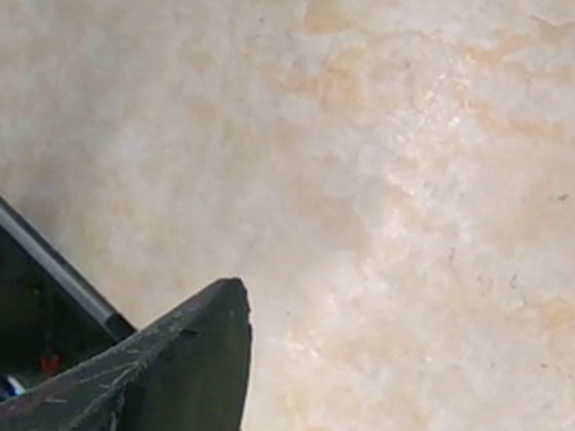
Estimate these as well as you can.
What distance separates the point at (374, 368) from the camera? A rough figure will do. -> approx. 52 cm
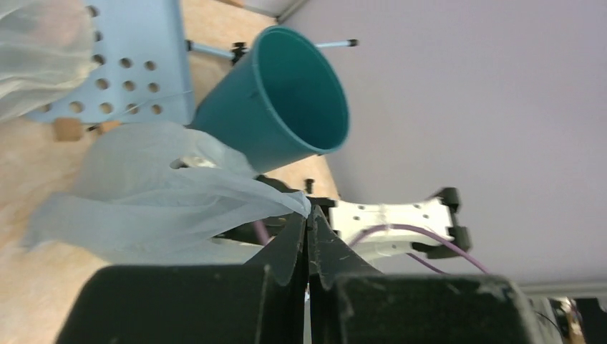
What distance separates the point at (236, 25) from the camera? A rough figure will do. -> approx. 88 cm
